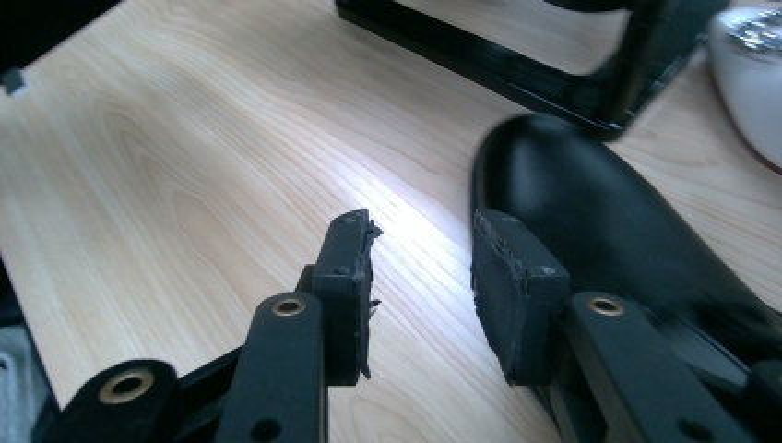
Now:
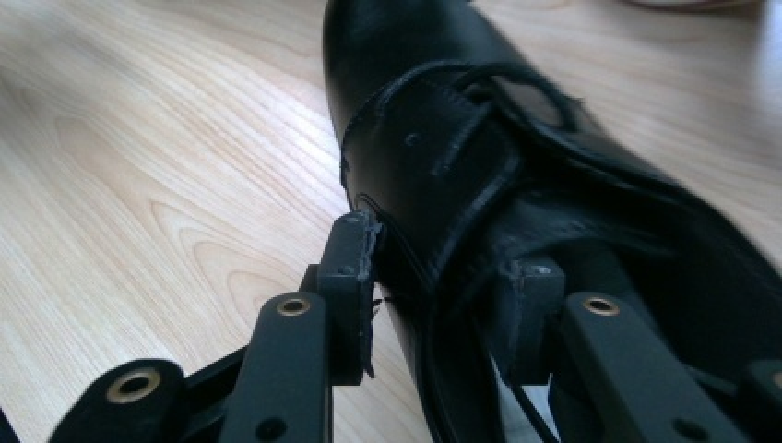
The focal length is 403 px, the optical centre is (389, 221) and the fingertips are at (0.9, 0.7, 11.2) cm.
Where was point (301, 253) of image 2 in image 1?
[430, 390]
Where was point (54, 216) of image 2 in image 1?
[167, 298]
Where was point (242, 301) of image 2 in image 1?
[366, 435]
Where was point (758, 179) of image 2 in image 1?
out of view
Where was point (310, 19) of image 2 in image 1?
[439, 134]
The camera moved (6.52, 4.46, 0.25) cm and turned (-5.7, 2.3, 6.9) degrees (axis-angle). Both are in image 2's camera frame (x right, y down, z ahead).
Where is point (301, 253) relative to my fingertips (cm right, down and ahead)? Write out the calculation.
Same point in image 1: (430, 390)
Lens distortion: small
Without the rotation = (430, 390) rotated by (5.7, -2.3, -6.9) degrees = (429, 339)
Shift in x = 429 - 301 = 128 px
Pixels from centre = 429 - 389 = 40 px
Depth = (focal length * move right - pixels from centre * move ahead) / shift = (403 * 6.52 - 40 * 0.25) / 128 = (2627.56 - 10) / 128 = 2617.56 / 128 = 20.4 cm
Right of the camera = (x - centre x) * depth / focal length = (301 - 389) * 20.4 / 403 = -4.5 cm
Down from the camera = (y - centre y) * depth / focal length = (253 - 221) * 20.4 / 403 = 1.6 cm
Offset = (right, down, depth) - fingertips = (-4.5, 1.6, 20.4) - (0.9, 0.7, 11.2) = (-5.4, 0.9, 9.2) cm
Between the fingers? no
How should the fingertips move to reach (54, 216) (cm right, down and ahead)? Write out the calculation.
Same point in image 1: (167, 298)
Lens distortion: small
Without the rotation = (167, 298) rotated by (5.7, -2.3, -6.9) degrees = (158, 286)
Shift in x = 158 - 54 = 104 px
Pixels from centre = 158 - 389 = -231 px
Depth = (focal length * move right - pixels from centre * move ahead) / shift = (403 * 6.52 - (-231) * 0.25) / 104 = (2627.56 - (-57.75)) / 104 = 2685.31 / 104 = 25.8 cm
Right of the camera: about -21.8 cm
Down from the camera: about -0.3 cm
Offset = (right, down, depth) - fingertips = (-21.8, -0.3, 25.8) - (0.9, 0.7, 11.2) = (-22.7, -1.0, 14.6) cm
Between the fingers? no
